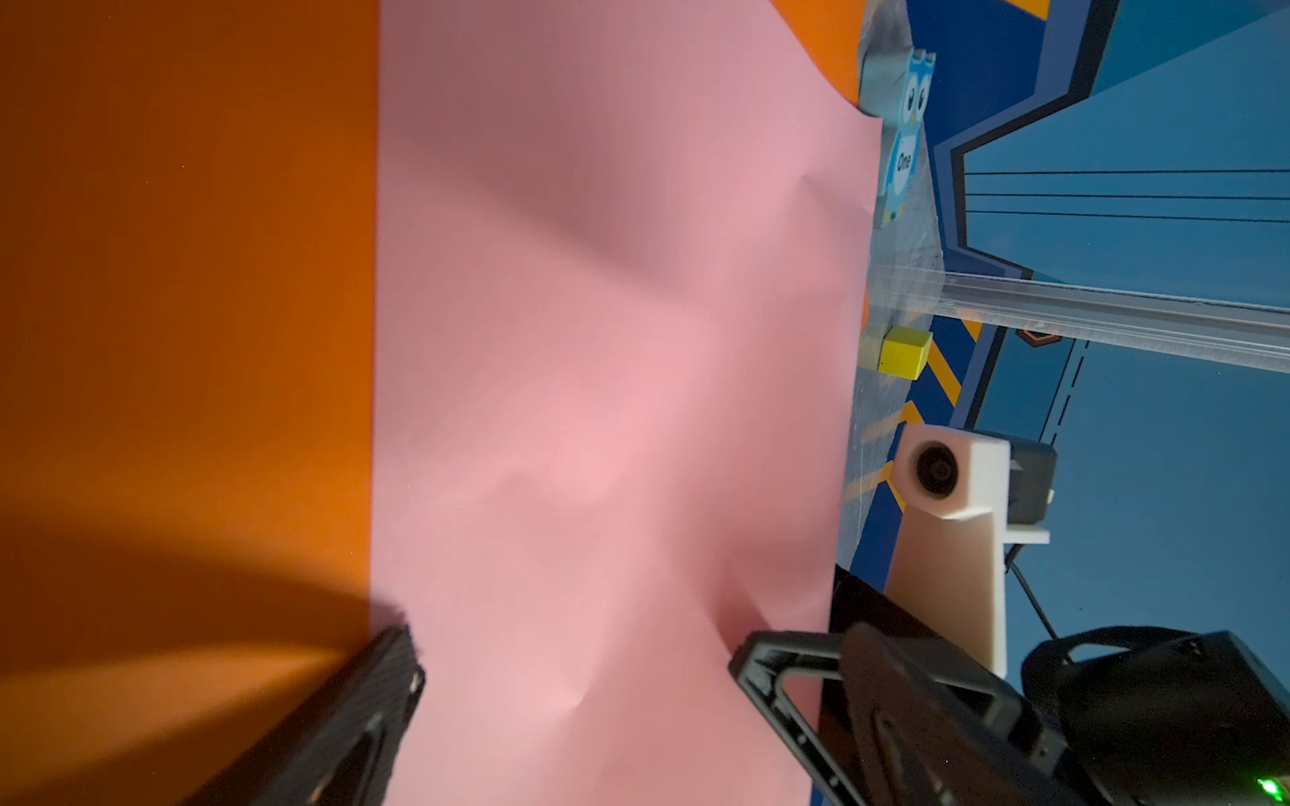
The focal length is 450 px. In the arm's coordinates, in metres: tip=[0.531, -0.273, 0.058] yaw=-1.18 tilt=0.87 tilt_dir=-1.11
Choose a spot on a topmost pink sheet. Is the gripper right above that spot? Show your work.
Topmost pink sheet: pixel (613, 349)
Spot straight below the gripper: (544, 582)
Offset right in the image ≈ 0.026 m
Offset up in the image ≈ 0.050 m
Image right, in the arm's axes = (cos(yaw), sin(yaw)) = (cos(-1.18), sin(-1.18)) = (0.381, -0.925)
Image up, in the arm's axes = (-sin(yaw), cos(yaw)) = (0.925, 0.381)
Move = offset right × image right + offset up × image up = 0.026 × (0.381, -0.925) + 0.050 × (0.925, 0.381) = (0.056, -0.005) m
Goal = tip + move = (0.531, -0.273) + (0.056, -0.005) = (0.587, -0.278) m
Distance to move = √(0.056² + (-0.005)²) = 0.056 m
Lined up (within 0.02 m)? 0.056 ≥ 0.02, so no
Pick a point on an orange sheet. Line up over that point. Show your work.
Orange sheet: pixel (181, 278)
Spot straight below the gripper: (544, 582)
Offset right in the image ≈ -0.043 m
Offset up in the image ≈ 0.074 m
Image right, in the arm's axes = (cos(yaw), sin(yaw)) = (cos(-1.18), sin(-1.18)) = (0.381, -0.925)
Image up, in the arm's axes = (-sin(yaw), cos(yaw)) = (0.925, 0.381)
Move = offset right × image right + offset up × image up = -0.043 × (0.381, -0.925) + 0.074 × (0.925, 0.381) = (0.052, 0.068) m
Goal = tip + move = (0.531, -0.273) + (0.052, 0.068) = (0.583, -0.205) m
Distance to move = √(0.052² + 0.068²) = 0.086 m
Lined up before moving (within 0.02 m)? 0.086 ≥ 0.02, so no
